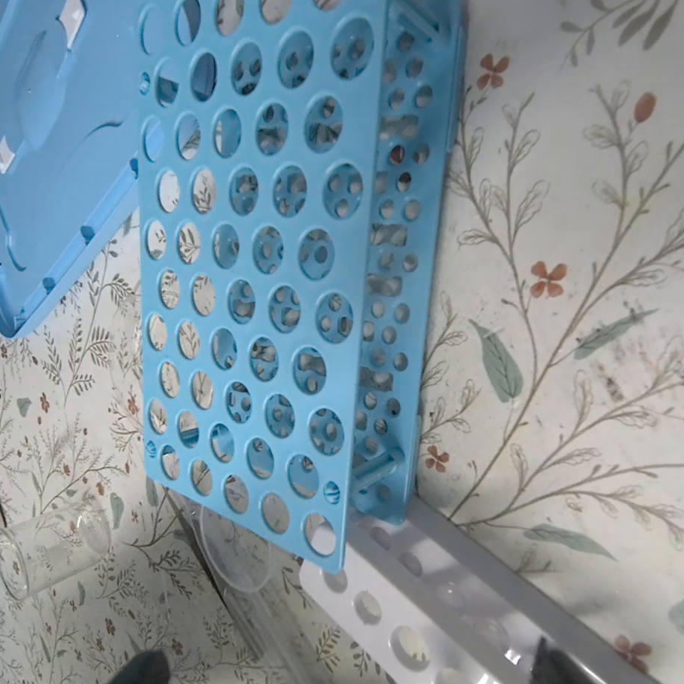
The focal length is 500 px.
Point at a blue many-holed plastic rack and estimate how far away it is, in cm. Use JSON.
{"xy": [299, 126], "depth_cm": 17.2}
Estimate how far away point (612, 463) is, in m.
0.187
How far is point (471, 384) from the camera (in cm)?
21.5
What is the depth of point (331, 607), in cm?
21.8
